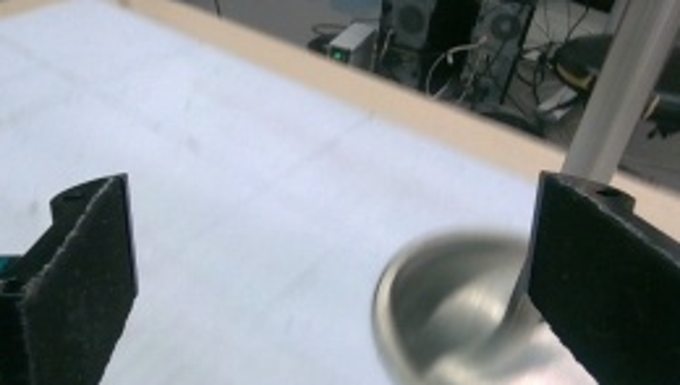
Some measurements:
- Of the surface at (639, 192) and the surface at (568, 354), which lies nearer to the camera?
= surface at (568, 354)
- Based on this photo, what's the distance between the surface at (17, 286) and the surface at (639, 192)? I need it in mm. Leave out the unit.
= 443
- Between the surface at (320, 276) and the surface at (568, 354), how far is it? I need it in mm. Leave out the unit.
= 129
- What distance is the surface at (14, 161) from the camera at? I need it in mm. Leave out the unit.
= 370
- quick check: the surface at (320, 276) or the surface at (17, 286) closer to cam?
= surface at (17, 286)
- What's the depth of the surface at (388, 30) in this frame? I need it in mm. Leave out the unit.
= 1716
